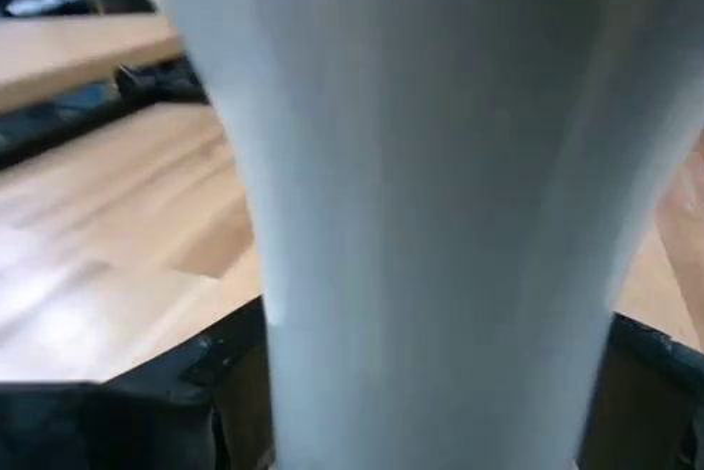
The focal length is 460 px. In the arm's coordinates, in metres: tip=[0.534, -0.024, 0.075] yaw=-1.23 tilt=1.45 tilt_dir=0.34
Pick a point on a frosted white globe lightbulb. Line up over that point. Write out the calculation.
Frosted white globe lightbulb: pixel (430, 185)
Spot straight below the gripper: below the image
Gap right in the image ~ -0.001 m
Gap up in the image ~ -0.038 m, ignoring height (the point only appears above the landing spot because of the viewpoint)
Image right, in the arm's axes = (cos(yaw), sin(yaw)) = (cos(-1.23), sin(-1.23)) = (0.334, -0.942)
Image up, in the arm's axes = (-sin(yaw), cos(yaw)) = (0.942, 0.334)
Move = gap right * image right + gap up * image up = -0.001 * (0.334, -0.942) + (-0.038) * (0.942, 0.334) = (-0.036, -0.012) m
New position = tip + move = (0.534, -0.024) + (-0.036, -0.012) = (0.498, -0.036) m
Distance to move = sqrt((-0.036)**2 + (-0.012)**2) = 0.038 m
Lined up before moving (within 0.02 m)? 0.038 >= 0.02, so no
